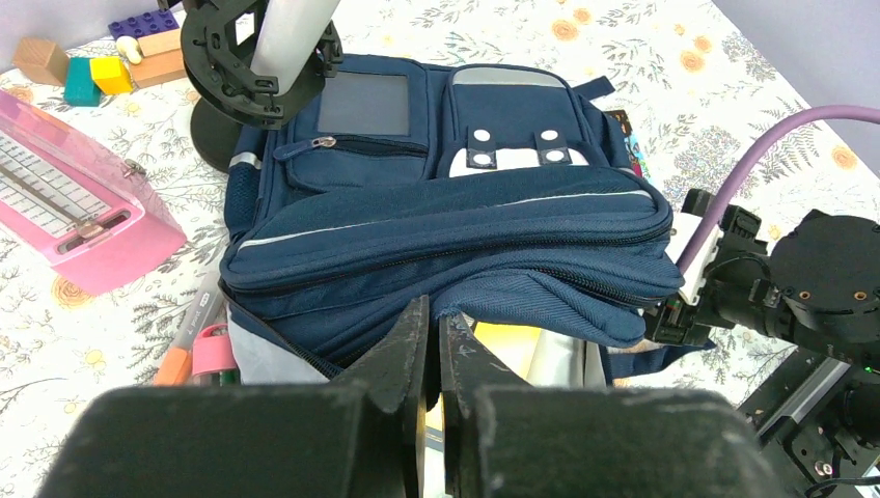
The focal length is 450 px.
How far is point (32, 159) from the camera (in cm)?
28.2
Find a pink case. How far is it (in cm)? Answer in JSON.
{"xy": [105, 253], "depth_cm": 36.0}
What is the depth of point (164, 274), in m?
0.410
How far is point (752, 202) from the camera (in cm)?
54.3
